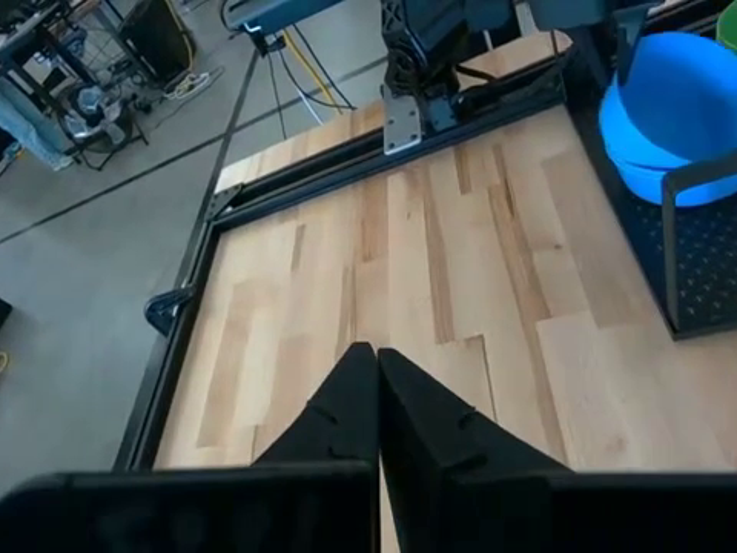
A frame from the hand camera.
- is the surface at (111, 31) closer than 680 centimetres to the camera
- yes
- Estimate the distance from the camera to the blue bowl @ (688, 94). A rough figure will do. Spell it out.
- forty-one centimetres
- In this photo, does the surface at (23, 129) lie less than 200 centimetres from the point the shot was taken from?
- no
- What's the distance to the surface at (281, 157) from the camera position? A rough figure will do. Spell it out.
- eighty centimetres
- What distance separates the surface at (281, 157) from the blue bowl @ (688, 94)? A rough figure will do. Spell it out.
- fifty-five centimetres
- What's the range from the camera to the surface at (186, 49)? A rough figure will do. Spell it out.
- four hundred thirty-two centimetres
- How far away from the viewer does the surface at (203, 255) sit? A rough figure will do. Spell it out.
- seventy centimetres
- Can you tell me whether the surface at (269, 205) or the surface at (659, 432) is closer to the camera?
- the surface at (659, 432)
